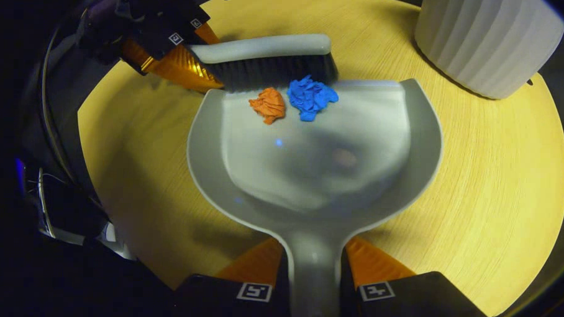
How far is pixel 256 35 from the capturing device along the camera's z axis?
25.5 centimetres

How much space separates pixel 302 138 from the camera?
0.168m

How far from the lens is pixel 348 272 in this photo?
0.273 ft

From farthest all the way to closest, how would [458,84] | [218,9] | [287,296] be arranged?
[218,9] > [458,84] > [287,296]

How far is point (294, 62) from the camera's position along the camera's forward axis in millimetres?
152

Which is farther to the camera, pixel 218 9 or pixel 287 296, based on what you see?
pixel 218 9

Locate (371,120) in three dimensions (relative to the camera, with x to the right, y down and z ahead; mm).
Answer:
(76, -37, 155)

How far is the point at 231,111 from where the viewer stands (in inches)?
7.65

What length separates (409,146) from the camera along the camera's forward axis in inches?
5.41

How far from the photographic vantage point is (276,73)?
16.5 centimetres

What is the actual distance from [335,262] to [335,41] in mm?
272

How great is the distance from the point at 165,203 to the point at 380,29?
382 mm

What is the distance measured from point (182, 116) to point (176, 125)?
14 mm

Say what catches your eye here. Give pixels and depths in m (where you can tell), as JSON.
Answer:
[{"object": "dustpan", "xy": [312, 168], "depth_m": 0.156}, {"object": "broom", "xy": [265, 59], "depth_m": 0.152}, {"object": "bin", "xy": [486, 31]}, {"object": "orange wad", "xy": [268, 105], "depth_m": 0.172}]

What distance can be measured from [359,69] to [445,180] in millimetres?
156

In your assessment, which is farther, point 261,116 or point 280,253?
point 261,116

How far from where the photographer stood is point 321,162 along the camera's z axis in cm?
15.6

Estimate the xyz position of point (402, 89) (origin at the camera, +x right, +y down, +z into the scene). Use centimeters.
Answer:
(11.0, -7.3, 14.9)
